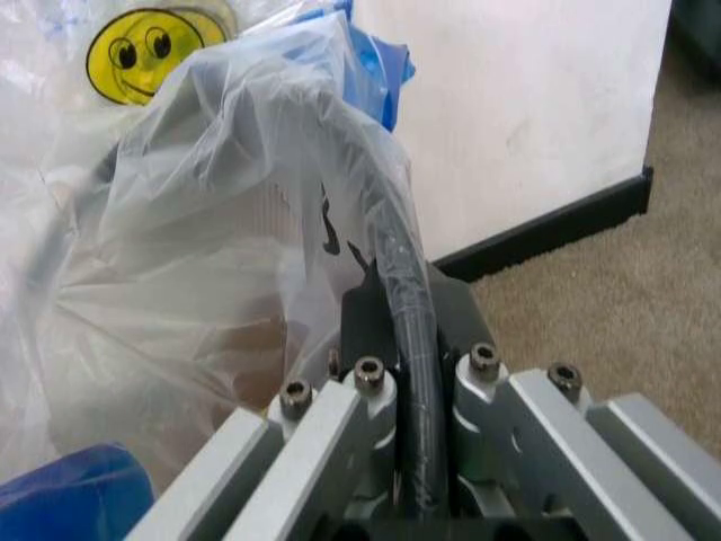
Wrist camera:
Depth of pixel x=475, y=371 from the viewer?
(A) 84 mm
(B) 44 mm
A
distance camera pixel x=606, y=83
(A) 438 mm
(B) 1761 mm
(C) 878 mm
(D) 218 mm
A
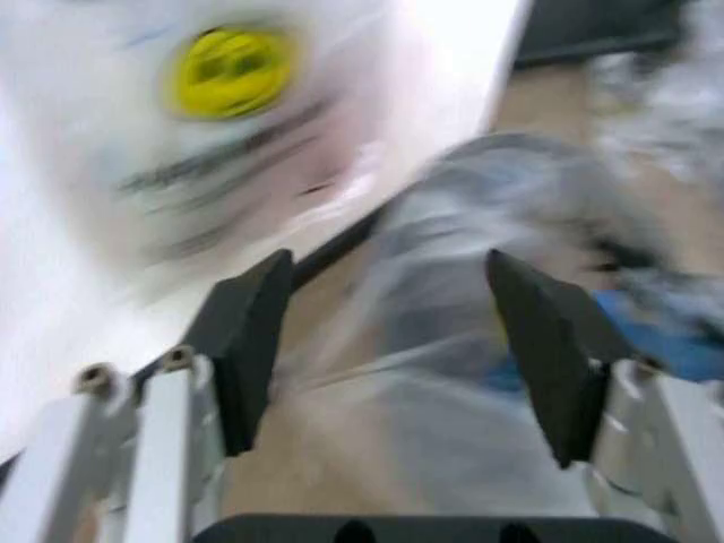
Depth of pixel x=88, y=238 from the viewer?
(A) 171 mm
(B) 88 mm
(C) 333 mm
C
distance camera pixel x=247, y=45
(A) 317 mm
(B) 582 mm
A
